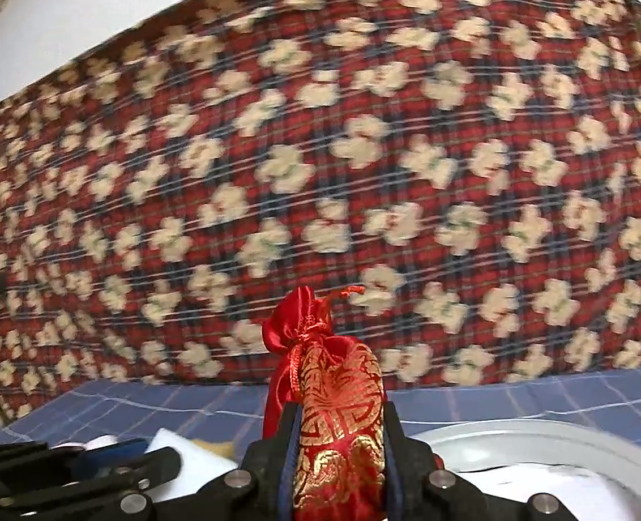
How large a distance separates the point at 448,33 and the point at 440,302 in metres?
0.413

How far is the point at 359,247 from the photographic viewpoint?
477 millimetres

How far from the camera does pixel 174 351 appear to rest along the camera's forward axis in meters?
0.548

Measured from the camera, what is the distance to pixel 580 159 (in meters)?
0.411

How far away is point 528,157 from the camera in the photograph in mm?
435

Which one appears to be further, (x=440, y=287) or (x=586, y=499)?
(x=440, y=287)

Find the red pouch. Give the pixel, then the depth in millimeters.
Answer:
(332,442), 90 millimeters

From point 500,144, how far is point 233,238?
411mm

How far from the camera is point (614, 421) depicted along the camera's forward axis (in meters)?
0.283

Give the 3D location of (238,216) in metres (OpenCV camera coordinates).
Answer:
(-0.118, -0.066, 0.493)

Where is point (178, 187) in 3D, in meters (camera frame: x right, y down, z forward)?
(-0.221, -0.121, 0.508)

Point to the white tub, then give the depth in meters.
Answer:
(586,498), 0.169 meters

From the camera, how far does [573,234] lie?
0.424 meters

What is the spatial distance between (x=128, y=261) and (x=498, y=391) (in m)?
0.631

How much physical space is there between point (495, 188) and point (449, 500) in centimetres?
47.0

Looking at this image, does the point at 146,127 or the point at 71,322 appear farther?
the point at 71,322

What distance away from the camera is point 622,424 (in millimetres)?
271

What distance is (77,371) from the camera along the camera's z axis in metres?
0.644

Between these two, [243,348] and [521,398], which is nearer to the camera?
[521,398]
